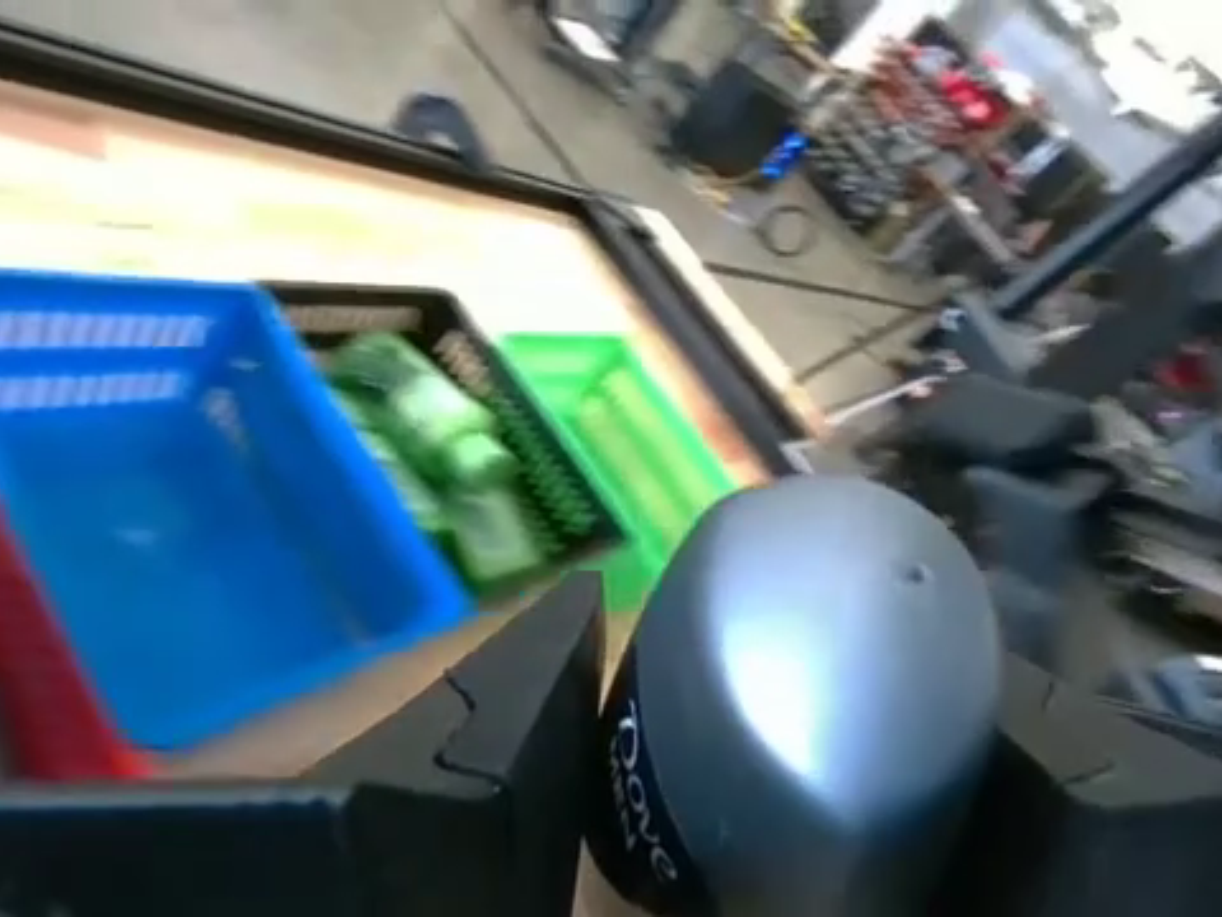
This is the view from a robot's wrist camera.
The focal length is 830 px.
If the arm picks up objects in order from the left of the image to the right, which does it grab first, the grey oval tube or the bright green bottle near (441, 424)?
The bright green bottle.
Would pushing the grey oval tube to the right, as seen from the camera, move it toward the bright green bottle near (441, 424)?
No.
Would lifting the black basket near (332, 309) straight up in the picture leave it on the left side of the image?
Yes.
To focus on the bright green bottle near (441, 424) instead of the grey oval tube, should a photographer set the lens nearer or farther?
Farther.
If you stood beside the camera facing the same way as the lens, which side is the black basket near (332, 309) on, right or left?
Left.
